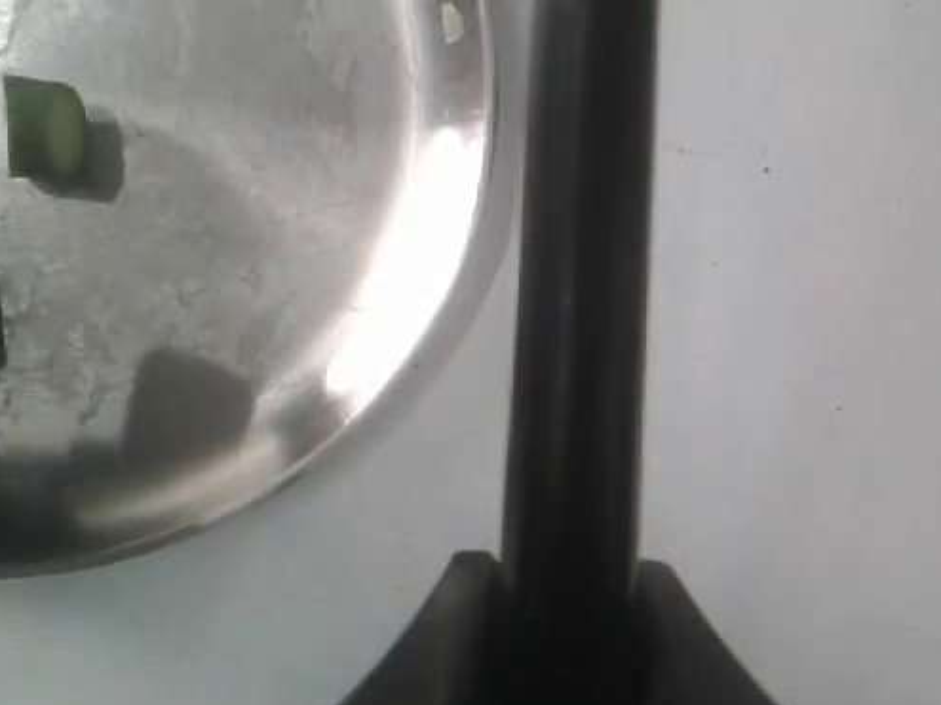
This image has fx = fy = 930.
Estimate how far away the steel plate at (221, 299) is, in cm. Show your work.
True span ≈ 11.8 cm
Edges: (0, 286), (459, 286)
Span in pixels = 459 − 0 = 459 px
Distance from the camera = focal length × true span / span in pixels = 930 × 11.8 / 459 = 23.9 cm
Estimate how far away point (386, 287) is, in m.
0.255
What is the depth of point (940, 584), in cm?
29.3
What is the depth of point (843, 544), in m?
0.288
